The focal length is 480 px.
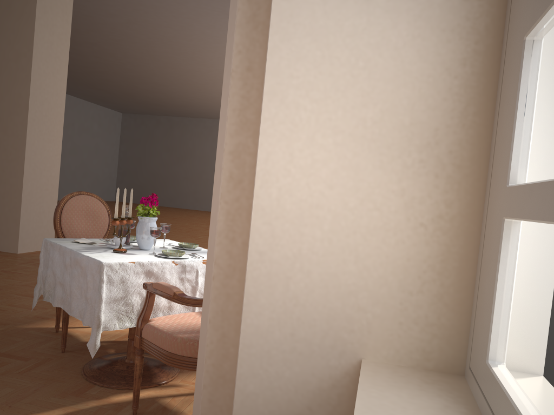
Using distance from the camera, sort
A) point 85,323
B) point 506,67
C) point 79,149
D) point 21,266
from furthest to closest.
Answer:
point 79,149 > point 21,266 > point 85,323 > point 506,67

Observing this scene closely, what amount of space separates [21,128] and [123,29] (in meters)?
4.53

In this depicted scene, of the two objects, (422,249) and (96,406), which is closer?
(422,249)

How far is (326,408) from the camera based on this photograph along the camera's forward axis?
0.76 m

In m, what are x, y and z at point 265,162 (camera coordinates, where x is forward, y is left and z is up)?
(0.77, 0.02, 0.08)

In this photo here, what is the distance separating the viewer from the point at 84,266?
7.16 ft

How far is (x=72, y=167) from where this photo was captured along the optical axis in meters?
18.7

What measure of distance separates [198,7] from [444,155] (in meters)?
8.13

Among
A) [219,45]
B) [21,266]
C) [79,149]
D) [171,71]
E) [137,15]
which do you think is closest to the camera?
[21,266]

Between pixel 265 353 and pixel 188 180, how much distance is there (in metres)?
20.7

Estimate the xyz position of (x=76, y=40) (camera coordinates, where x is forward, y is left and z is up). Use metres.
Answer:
(10.62, 4.45, 3.83)

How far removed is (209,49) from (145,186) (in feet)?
40.1

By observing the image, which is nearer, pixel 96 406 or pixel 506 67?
pixel 506 67

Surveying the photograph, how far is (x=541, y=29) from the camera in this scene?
0.54 metres

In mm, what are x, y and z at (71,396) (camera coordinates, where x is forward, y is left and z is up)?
(2252, 966, -863)

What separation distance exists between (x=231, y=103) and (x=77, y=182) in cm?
1976

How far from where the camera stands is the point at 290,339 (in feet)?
2.51

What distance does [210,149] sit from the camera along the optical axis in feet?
68.2

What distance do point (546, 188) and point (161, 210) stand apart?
1830 centimetres

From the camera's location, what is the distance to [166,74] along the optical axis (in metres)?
13.1

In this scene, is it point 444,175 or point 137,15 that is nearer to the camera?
point 444,175

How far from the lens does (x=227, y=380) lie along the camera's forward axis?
98cm

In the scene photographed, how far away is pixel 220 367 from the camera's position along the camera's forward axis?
99 cm
